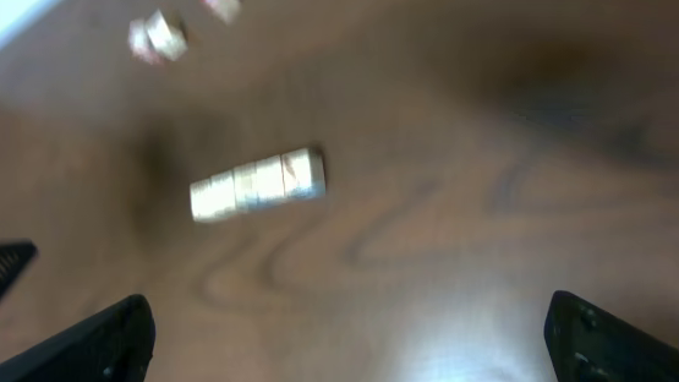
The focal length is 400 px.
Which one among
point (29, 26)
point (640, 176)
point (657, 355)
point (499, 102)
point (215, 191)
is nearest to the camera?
point (657, 355)

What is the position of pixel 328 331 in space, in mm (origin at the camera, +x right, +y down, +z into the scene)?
(-10, 129, 369)

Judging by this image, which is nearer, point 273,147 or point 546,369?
point 546,369

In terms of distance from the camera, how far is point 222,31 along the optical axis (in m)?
0.48

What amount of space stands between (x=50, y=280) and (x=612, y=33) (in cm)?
73.9

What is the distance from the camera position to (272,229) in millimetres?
412

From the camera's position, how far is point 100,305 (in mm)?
525

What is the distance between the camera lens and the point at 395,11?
0.37m

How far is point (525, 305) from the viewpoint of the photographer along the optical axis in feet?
0.97

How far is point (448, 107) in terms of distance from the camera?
1.117 feet

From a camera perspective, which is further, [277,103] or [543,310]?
[277,103]

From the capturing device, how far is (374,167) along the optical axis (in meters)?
0.37

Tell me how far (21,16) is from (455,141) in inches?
33.53

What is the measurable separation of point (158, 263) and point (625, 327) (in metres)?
0.50

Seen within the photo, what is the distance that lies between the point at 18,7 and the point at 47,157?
31.8 centimetres

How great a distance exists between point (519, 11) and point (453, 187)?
155 millimetres

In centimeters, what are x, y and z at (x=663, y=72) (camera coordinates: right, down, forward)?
(22.7, -8.3, 27.2)

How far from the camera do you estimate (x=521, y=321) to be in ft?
0.97

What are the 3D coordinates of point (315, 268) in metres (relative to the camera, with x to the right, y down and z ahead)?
(-0.023, 0.074, 0.383)

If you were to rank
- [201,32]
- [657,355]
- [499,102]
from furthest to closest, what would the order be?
[201,32], [499,102], [657,355]

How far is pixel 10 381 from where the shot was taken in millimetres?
59

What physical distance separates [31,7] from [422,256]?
84.1 centimetres

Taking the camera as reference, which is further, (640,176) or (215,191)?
(215,191)
